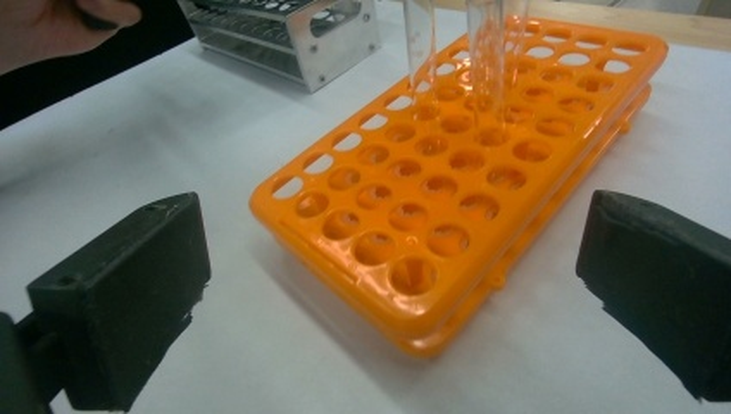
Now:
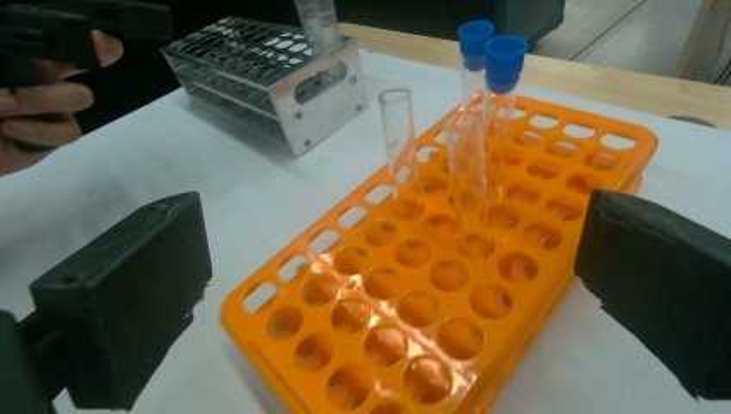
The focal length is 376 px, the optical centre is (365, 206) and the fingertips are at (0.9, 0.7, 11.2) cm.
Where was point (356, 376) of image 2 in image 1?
[380, 239]
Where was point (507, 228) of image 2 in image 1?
[521, 123]
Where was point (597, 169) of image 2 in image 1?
[608, 74]
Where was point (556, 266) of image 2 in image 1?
[566, 149]
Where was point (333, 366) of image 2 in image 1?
[359, 232]
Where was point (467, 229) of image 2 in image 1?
[483, 125]
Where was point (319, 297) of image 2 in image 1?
[344, 184]
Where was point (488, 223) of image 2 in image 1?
[503, 119]
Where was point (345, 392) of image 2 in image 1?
[370, 253]
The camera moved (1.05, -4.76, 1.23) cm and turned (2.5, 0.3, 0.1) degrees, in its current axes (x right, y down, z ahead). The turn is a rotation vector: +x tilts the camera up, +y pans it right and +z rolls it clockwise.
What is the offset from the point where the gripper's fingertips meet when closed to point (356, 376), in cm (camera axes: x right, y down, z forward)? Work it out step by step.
Match in image 1: (380, 239)
Lens distortion: small
Without the rotation = (380, 239) rotated by (-2.5, -0.3, -0.1) degrees = (378, 256)
Parallax in y = 256 - 376 = -120 px
Pixels from centre = 256 - 206 = 50 px
Depth = (focal length · move down - pixels from centre · move ahead) / parallax = (376 · (-4.76) - 50 · 1.23) / (-120) = (-1789.76 - 61.5) / (-120) = -1851.26 / (-120) = 15.4 cm
Right of the camera = (x - centre x) · depth / focal length = (356 - 365) · 15.4 / 376 = -0.4 cm
Down from the camera = (y - centre y) · depth / focal length = (376 - 206) · 15.4 / 376 = 7.0 cm
Offset = (right, down, depth) - fingertips = (-0.4, 7.0, 15.4) - (0.9, 0.7, 11.2) = (-1.3, 6.3, 4.2) cm
Would closing now pinch that exact spot? no
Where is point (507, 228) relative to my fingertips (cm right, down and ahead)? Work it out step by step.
Match in image 1: (521, 123)
Lens distortion: small
Without the rotation = (521, 123) rotated by (-2.5, -0.3, -0.1) degrees = (517, 140)
Parallax in y = 140 - 228 = -88 px
Pixels from centre = 140 - 206 = -66 px
Depth = (focal length · move down - pixels from centre · move ahead) / parallax = (376 · (-4.76) - (-66) · 1.23) / (-88) = (-1789.76 - (-81.18)) / (-88) = -1708.58 / (-88) = 19.4 cm
Right of the camera = (x - centre x) · depth / focal length = (507 - 365) · 19.4 / 376 = 7.3 cm
Down from the camera = (y - centre y) · depth / focal length = (228 - 206) · 19.4 / 376 = 1.1 cm
Offset = (right, down, depth) - fingertips = (7.3, 1.1, 19.4) - (0.9, 0.7, 11.2) = (6.4, 0.4, 8.2) cm
Would closing now pinch that exact spot? no
